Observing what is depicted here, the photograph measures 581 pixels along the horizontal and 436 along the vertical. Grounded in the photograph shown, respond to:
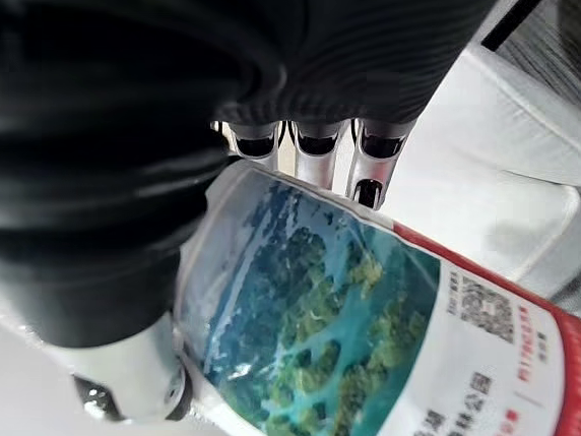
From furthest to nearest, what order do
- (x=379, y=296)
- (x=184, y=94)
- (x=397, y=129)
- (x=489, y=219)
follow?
(x=489, y=219) → (x=397, y=129) → (x=379, y=296) → (x=184, y=94)

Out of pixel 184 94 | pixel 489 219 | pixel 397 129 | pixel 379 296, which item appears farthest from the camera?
pixel 489 219

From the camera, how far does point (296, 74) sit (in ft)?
0.20

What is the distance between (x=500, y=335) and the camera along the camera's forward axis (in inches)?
2.80

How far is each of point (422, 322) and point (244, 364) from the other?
4.4 cm

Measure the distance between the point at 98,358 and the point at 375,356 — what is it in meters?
0.06

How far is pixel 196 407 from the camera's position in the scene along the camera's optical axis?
7.9 cm

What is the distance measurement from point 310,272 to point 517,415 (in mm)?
54

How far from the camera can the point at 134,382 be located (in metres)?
0.07

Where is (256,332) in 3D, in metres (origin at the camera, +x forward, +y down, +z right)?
(0.074, 0.028, -0.008)

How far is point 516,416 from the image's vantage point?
6.2 cm

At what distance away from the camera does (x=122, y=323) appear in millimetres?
57

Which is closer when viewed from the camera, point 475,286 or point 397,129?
point 475,286

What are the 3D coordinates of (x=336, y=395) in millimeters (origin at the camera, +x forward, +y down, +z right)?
(66, 40, 10)

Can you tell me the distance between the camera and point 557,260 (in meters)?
0.36

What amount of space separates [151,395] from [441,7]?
0.322 ft

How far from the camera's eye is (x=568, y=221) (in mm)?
338

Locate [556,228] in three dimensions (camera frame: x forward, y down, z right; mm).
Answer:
(338, 12, 296)

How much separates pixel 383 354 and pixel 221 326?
0.04 metres

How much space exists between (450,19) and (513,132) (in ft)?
0.95

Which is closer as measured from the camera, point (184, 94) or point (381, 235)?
point (184, 94)

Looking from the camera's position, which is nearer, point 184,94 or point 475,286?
point 184,94

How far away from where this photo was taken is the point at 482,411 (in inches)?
2.47
